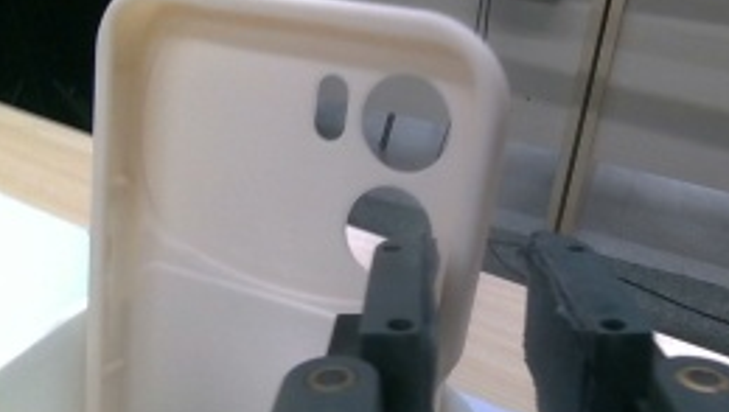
Is pixel x=472, y=152 farther from the camera than pixel x=32, y=74? Write 1 for yes and 0 for no.
0

how far away is pixel x=618, y=82 from the camera in this shot
1.212 m.

Checking: how far is pixel x=21, y=161 from my camera right now?
0.440 m.

Using depth, how far is pixel x=618, y=82 from pixel x=461, y=298?
1.254 m.

Checking: how far is pixel x=461, y=298 from my camera right now?
0.094 m.

distance pixel x=321, y=32 and pixel x=21, y=161
0.392 m.

How far from the camera would you say pixel x=253, y=82 is?
0.126 m.

Please compute the straight-line distance between pixel x=472, y=152 and pixel x=32, y=74.
1.656 m.

